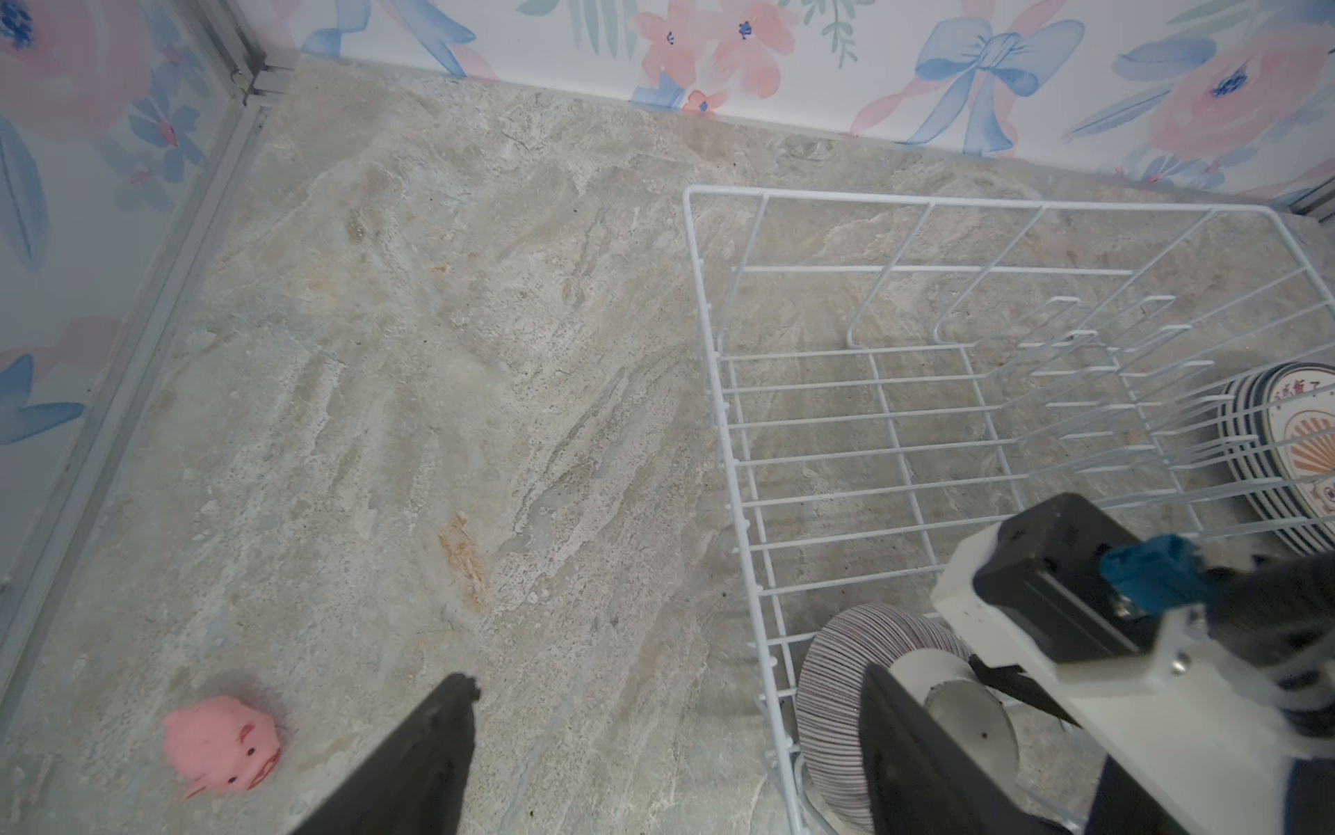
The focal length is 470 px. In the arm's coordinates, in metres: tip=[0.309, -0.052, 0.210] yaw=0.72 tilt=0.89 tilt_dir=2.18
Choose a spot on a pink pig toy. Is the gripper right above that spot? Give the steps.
Pink pig toy: pixel (220, 749)
Going straight down, the gripper lands at: (606, 666)
Offset right in the picture ~ -0.178 m
Offset up in the picture ~ -0.029 m
Picture right, in the arm's axes = (cos(yaw), sin(yaw)) = (cos(0.72), sin(0.72)) = (0.752, 0.659)
Picture up, in the arm's axes = (-sin(yaw), cos(yaw)) = (-0.659, 0.752)
Move = offset right * picture right + offset up * picture up = -0.178 * (0.752, 0.659) + (-0.029) * (-0.659, 0.752) = (-0.115, -0.139) m
New position = tip + move = (0.309, -0.052) + (-0.115, -0.139) = (0.194, -0.191) m
Length of the move = sqrt((-0.115)**2 + (-0.139)**2) = 0.180 m
Lined up (within 0.02 m)? 0.180 >= 0.02, so no
